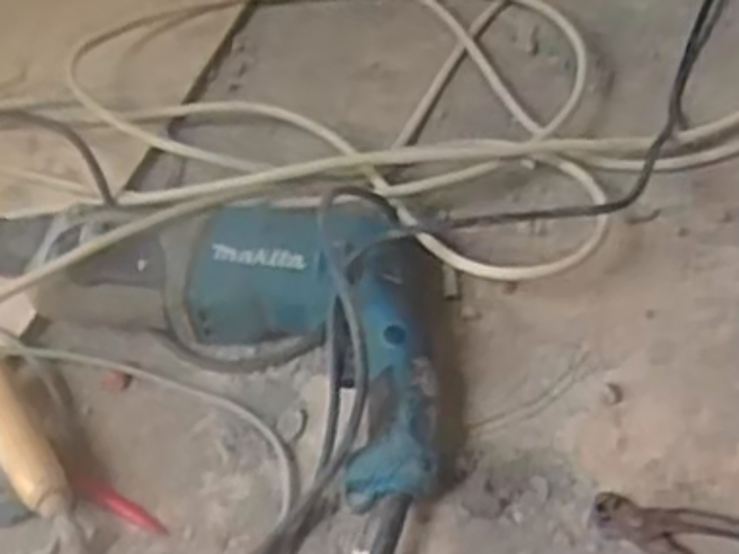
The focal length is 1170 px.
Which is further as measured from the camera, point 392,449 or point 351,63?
point 351,63

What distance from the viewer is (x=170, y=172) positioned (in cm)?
89.4

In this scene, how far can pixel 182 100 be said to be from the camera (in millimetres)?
939

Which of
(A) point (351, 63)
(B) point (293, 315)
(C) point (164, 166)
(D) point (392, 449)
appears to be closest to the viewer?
(D) point (392, 449)

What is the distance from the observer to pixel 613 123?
3.101 ft

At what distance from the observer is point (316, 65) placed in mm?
983

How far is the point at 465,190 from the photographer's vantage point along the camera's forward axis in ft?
2.860

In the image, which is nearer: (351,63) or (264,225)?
(264,225)

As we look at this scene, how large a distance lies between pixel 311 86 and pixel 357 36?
7.7cm

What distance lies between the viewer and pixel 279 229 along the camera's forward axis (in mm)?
813

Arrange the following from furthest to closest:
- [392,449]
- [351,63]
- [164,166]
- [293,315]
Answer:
[351,63] > [164,166] > [293,315] > [392,449]

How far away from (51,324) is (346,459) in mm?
240

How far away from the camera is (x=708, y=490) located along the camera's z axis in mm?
754

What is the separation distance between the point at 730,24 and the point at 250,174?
0.431 meters

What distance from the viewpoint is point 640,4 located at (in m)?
0.999

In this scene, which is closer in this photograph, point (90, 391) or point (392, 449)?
point (392, 449)

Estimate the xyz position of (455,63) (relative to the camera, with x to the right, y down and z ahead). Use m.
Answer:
(0.070, -0.175, 0.956)

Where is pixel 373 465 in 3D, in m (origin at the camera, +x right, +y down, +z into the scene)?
(0.002, 0.116, 0.729)

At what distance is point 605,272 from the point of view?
856 mm

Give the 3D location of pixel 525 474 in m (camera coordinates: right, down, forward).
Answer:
(0.100, 0.127, 0.764)

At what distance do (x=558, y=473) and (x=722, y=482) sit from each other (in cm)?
10.2

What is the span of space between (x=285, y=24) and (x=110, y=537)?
468 millimetres

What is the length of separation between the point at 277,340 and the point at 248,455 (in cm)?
8.8
